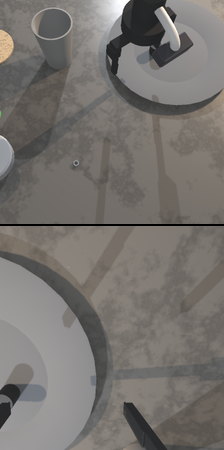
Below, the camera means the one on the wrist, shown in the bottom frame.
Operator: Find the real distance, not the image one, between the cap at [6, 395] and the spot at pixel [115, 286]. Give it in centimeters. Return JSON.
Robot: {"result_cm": 16.2}
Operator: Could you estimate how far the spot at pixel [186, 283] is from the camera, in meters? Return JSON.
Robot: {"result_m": 0.194}
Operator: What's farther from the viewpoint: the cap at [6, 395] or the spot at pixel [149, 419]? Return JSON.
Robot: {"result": "spot at pixel [149, 419]"}
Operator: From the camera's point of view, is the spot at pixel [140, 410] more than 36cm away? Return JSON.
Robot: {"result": false}
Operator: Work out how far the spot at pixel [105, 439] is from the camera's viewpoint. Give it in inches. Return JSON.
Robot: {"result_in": 8.2}
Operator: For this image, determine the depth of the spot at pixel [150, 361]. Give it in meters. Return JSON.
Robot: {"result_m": 0.201}
